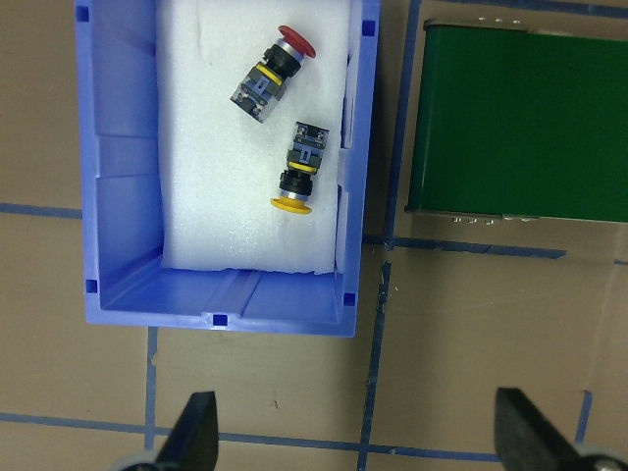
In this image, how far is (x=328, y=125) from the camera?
0.423m

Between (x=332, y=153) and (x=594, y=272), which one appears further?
(x=594, y=272)

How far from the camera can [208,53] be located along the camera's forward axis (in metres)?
0.413

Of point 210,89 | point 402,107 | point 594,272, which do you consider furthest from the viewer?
point 594,272

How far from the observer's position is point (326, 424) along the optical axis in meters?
0.508

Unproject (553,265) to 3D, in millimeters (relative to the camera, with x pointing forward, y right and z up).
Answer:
(475, 248, -29)

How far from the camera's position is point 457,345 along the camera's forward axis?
19.32 inches

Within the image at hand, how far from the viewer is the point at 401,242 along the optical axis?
0.471 m

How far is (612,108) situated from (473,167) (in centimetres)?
12.4

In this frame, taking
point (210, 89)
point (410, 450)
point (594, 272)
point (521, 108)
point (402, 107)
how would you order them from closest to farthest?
point (521, 108) → point (210, 89) → point (402, 107) → point (594, 272) → point (410, 450)

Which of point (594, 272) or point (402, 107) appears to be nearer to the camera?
point (402, 107)

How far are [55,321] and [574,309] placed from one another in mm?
554

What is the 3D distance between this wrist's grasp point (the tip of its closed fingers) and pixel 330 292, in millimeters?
244

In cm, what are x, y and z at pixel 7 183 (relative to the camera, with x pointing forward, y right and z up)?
(46.0, -31.4, 5.5)

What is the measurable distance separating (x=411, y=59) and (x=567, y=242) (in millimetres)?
247

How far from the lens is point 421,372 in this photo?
49.6cm

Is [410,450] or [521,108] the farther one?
[410,450]

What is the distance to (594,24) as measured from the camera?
0.432m

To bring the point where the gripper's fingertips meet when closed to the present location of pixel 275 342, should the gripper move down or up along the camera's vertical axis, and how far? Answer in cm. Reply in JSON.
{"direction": "down", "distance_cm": 5.7}

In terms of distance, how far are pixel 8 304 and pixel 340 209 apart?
1.224ft

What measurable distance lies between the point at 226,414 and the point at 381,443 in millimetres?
177

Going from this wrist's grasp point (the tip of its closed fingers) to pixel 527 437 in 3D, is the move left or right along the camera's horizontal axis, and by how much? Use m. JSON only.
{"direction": "right", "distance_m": 0.044}

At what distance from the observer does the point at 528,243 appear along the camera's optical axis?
0.471 metres

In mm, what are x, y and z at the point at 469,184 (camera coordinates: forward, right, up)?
(389, 131, 45)

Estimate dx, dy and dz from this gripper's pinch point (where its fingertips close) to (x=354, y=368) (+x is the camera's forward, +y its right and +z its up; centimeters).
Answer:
(33.5, 2.9, -8.5)

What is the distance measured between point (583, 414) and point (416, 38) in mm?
443

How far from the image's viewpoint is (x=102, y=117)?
1.083 ft
